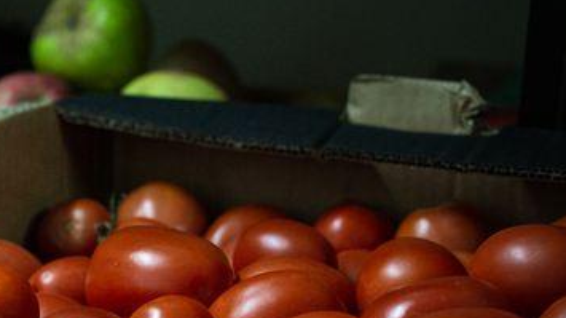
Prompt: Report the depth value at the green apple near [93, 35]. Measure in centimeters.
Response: 116.1 centimetres

